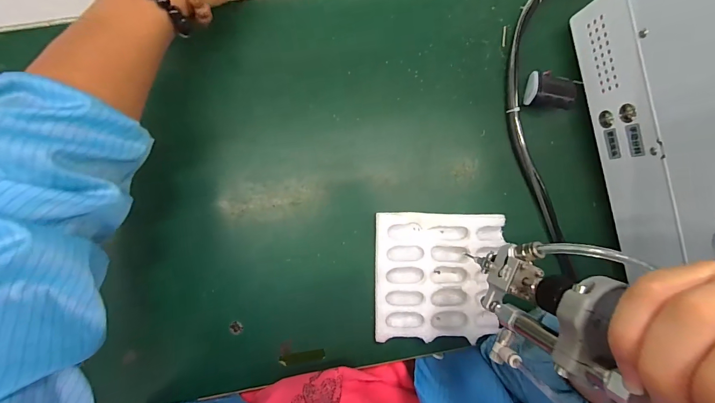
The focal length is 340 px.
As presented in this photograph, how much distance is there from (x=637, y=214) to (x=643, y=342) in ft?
0.808

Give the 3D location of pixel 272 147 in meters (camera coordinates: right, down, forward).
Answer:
(-0.089, -0.057, 0.352)

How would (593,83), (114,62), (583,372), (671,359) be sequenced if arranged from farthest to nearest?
(593,83)
(114,62)
(583,372)
(671,359)

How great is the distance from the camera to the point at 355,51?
1.148 feet

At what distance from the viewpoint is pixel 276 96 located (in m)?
0.350

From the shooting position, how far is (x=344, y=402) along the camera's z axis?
0.328m

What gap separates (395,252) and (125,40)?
11.86 inches

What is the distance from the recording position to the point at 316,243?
35.3 cm

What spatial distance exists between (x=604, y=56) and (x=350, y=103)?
0.246m

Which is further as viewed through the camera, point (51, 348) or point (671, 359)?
point (51, 348)

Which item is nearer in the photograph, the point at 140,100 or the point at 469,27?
the point at 140,100

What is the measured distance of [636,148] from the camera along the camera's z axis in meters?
0.308

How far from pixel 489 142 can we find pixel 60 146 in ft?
1.177

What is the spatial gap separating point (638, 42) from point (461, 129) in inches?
6.20

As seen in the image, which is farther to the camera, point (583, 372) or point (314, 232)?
point (314, 232)

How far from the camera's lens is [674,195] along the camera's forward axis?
28.2 cm

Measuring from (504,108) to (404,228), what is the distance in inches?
6.60

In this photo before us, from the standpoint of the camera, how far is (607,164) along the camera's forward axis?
0.345 metres

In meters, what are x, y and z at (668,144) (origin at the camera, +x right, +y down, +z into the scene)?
(0.258, -0.047, 0.279)

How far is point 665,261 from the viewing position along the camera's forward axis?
0.302 metres

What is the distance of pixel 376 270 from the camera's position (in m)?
0.345

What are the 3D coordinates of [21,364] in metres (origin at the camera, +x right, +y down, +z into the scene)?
(-0.163, 0.079, 0.163)

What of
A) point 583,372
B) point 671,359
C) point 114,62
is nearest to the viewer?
point 671,359
